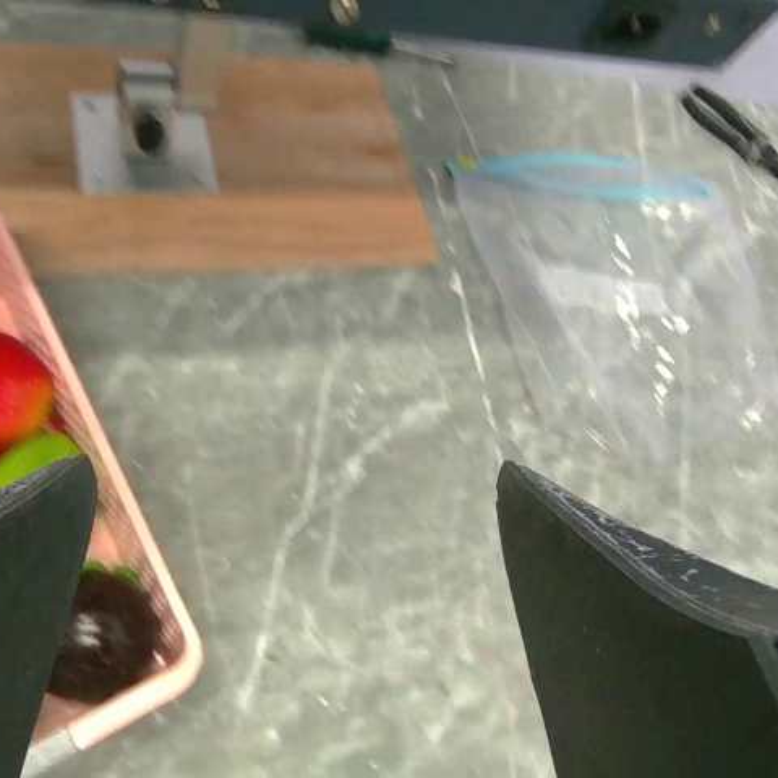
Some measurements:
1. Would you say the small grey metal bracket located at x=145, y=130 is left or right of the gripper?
Left.
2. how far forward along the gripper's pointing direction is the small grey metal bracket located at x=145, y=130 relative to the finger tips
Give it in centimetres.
Approximately 37.2 centimeters.
